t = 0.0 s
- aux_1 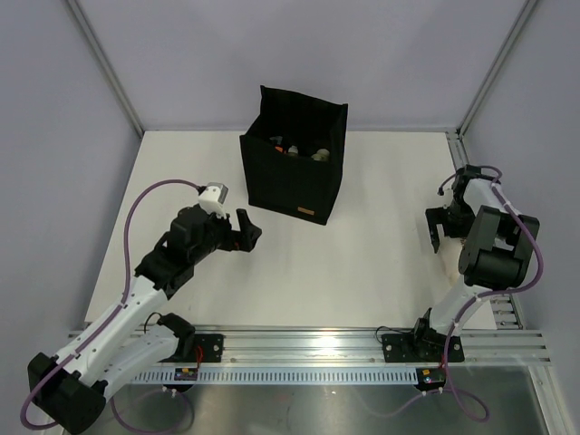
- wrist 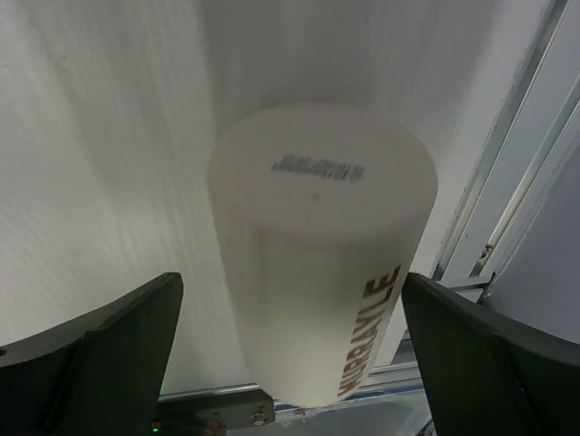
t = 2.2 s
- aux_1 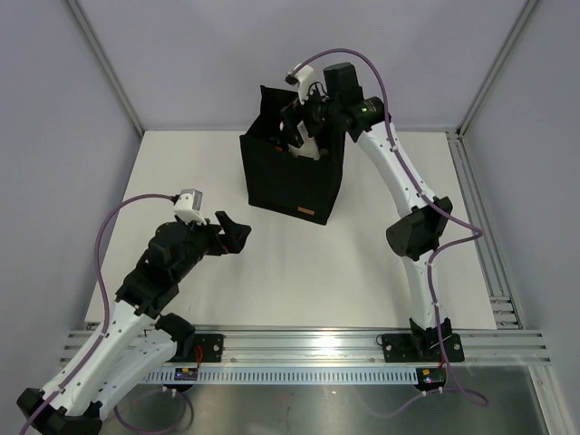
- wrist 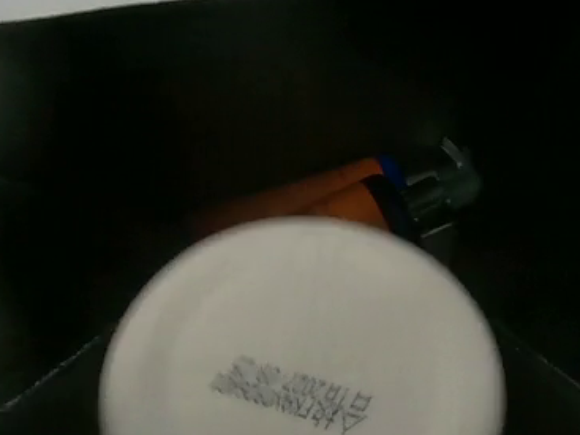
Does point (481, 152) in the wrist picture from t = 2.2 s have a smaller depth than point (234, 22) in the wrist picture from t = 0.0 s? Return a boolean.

false

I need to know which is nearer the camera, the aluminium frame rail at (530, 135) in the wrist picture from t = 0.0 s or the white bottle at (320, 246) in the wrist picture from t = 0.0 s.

the white bottle

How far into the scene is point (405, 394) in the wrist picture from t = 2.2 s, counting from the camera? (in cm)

10.1 cm

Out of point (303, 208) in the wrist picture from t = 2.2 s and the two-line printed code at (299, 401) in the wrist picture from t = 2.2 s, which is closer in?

the two-line printed code at (299, 401) in the wrist picture from t = 2.2 s

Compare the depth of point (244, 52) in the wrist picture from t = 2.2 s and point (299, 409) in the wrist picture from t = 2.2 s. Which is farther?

point (244, 52) in the wrist picture from t = 2.2 s

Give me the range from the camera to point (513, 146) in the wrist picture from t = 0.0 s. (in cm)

18.3 cm

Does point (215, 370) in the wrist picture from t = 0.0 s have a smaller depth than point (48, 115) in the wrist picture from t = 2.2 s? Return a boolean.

false

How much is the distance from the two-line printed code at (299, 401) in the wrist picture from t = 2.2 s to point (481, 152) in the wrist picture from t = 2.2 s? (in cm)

21.1 cm

